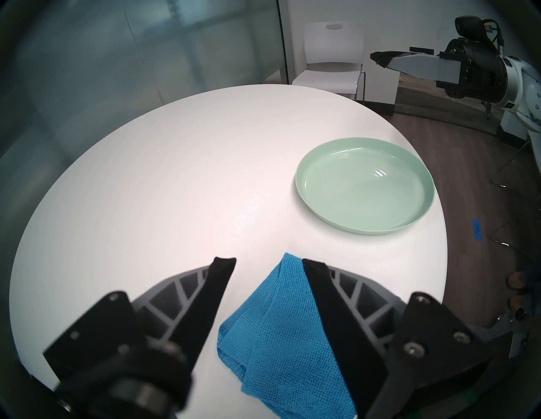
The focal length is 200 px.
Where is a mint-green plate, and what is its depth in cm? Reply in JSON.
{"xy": [365, 185], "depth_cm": 28.7}
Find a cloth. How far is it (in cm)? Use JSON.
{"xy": [273, 342], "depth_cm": 16.4}
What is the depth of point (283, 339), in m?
0.164
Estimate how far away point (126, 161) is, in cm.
45.7
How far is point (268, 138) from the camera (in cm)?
40.9
